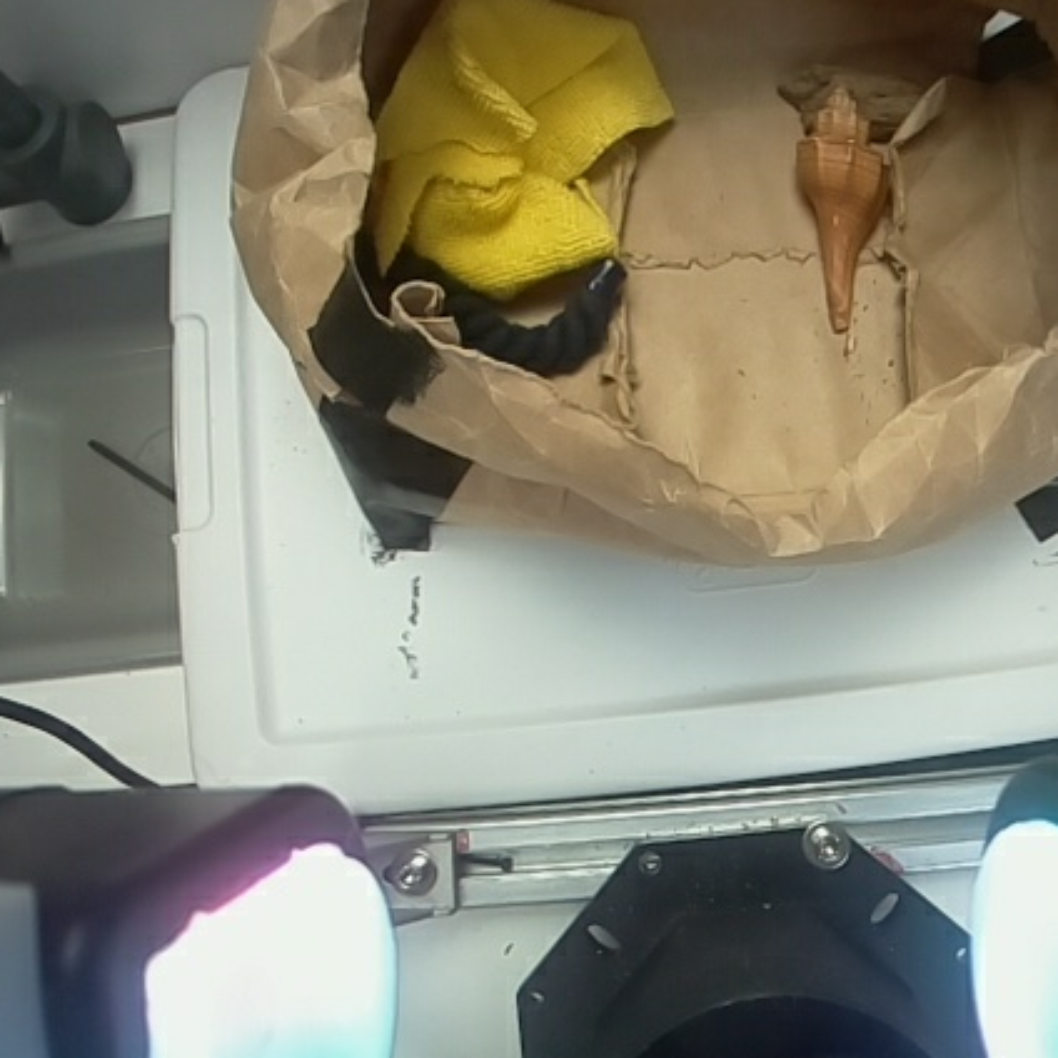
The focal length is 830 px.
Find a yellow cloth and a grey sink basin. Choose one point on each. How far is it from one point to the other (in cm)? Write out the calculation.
Yellow cloth: pixel (502, 123), depth ≈ 26.3 cm
Grey sink basin: pixel (23, 475), depth ≈ 39.8 cm
Offset in the image plane ≈ 28.7 cm
Depth offset = 39.8 - 26.3 = 13.5 cm
Straight-line distance = √(offset in the image plane² + depth offset²) = √(28.7² + 13.5²) = 31.7 cm
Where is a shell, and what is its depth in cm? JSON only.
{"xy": [844, 185], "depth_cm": 28.7}
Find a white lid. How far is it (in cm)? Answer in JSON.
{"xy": [759, 660], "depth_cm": 29.5}
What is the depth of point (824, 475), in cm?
29.8
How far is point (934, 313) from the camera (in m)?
0.30
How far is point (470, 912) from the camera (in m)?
0.29
